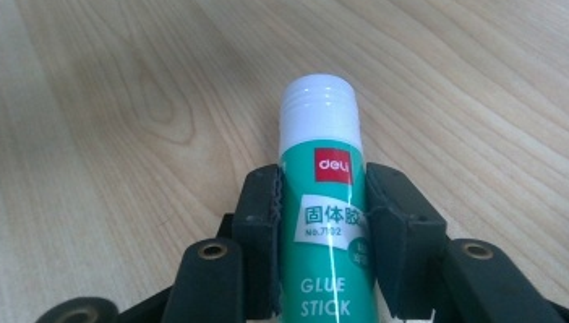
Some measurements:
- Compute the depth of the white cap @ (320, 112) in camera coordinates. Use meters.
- 0.096 meters
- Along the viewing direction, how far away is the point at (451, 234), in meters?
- 0.106 meters
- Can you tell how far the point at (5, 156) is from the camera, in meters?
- 0.133 meters
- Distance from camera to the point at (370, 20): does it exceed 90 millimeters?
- Yes
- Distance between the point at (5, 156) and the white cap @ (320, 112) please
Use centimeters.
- 12.0 centimeters
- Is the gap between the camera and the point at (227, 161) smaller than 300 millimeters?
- Yes
